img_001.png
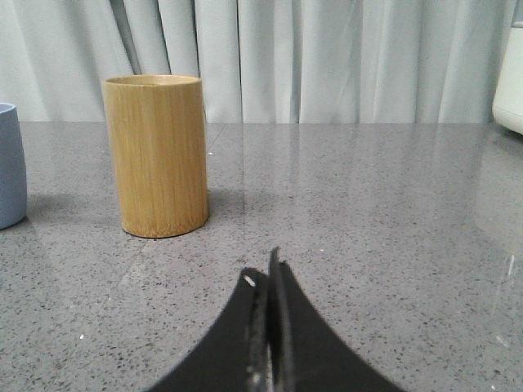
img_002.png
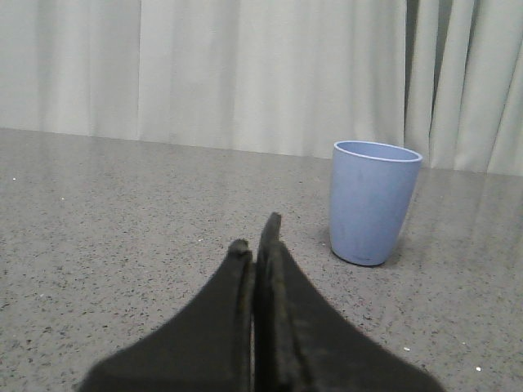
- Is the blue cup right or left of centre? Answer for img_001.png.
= left
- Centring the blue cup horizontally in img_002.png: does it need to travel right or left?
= left
